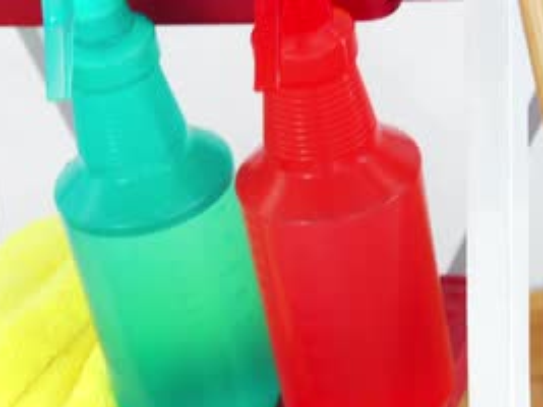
Looking at this photo, what's the depth of the bottle neck at 129,125? -> about 1.41 m
How wide is the bottle neck at 129,125 from the gripper's point of view? -> about 0.06 m
